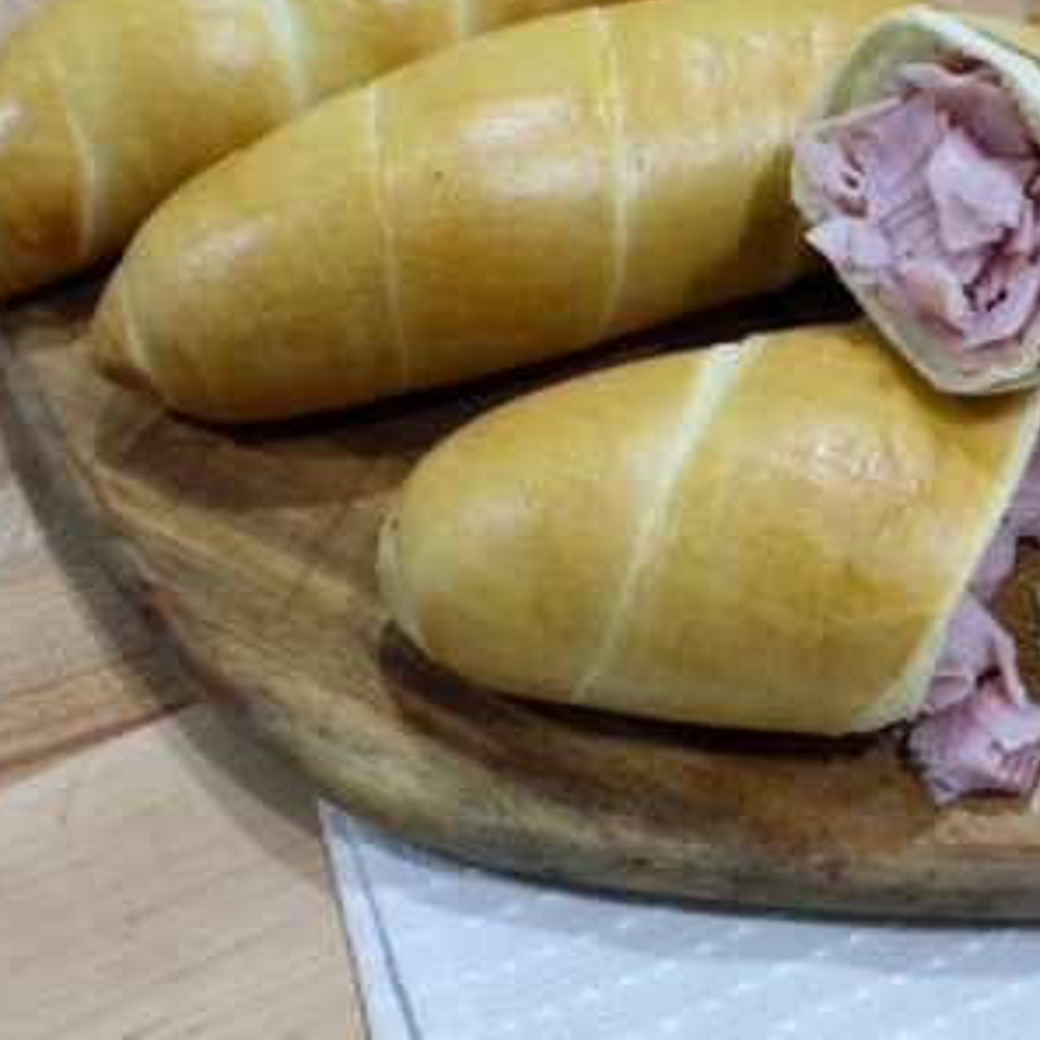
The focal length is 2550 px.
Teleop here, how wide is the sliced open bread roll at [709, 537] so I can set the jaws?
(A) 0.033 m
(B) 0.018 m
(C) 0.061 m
(C)
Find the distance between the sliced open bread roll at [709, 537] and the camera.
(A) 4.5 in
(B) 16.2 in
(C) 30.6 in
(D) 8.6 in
(B)
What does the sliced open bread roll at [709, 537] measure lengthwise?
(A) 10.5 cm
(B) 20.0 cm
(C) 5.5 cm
(A)
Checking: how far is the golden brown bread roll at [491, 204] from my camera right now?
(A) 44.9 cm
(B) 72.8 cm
(A)
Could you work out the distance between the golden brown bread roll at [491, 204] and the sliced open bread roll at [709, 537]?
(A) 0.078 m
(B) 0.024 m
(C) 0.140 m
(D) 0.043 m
(A)
